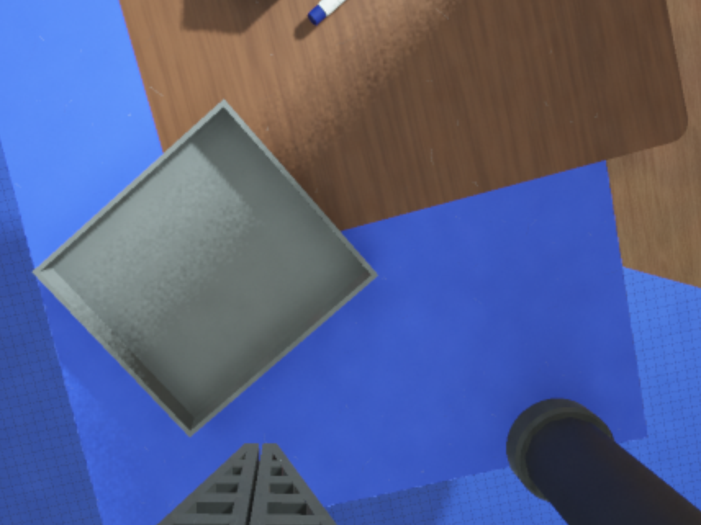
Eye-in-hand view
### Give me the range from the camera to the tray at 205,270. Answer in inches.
It's roughly 16.6in from the lens.

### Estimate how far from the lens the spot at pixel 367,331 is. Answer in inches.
18.0in from the camera.

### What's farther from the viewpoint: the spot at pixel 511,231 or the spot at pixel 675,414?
The spot at pixel 675,414, by depth.

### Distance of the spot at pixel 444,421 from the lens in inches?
Approximately 19.0in.

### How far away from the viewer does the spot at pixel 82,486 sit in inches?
Looks like 51.1in.

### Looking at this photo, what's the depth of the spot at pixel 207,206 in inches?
Approximately 16.2in.

